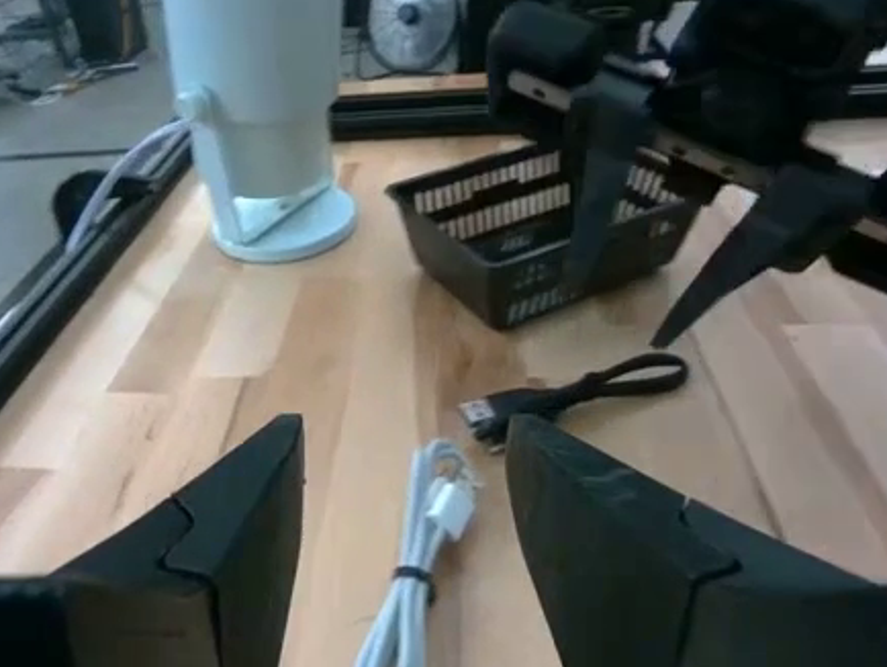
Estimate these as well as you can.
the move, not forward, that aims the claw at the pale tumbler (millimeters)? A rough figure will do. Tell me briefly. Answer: 57 mm left and 51 mm up in the tool frame.
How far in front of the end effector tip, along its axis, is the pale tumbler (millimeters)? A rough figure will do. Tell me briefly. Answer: About 304 mm, forward only.
